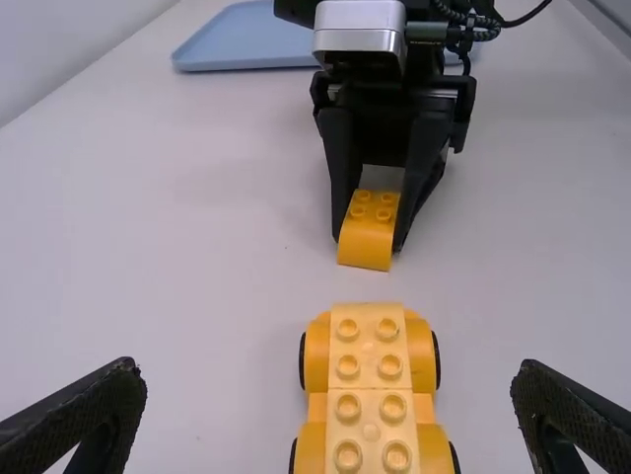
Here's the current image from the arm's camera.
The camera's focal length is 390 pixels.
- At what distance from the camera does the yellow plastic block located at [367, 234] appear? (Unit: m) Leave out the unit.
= 0.228
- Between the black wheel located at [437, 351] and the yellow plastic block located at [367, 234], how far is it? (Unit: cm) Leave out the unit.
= 8.1
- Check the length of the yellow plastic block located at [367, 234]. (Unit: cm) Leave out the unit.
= 4.9
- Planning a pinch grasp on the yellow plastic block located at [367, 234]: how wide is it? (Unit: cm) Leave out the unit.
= 3.1
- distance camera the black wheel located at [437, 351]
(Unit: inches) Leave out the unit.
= 6.7
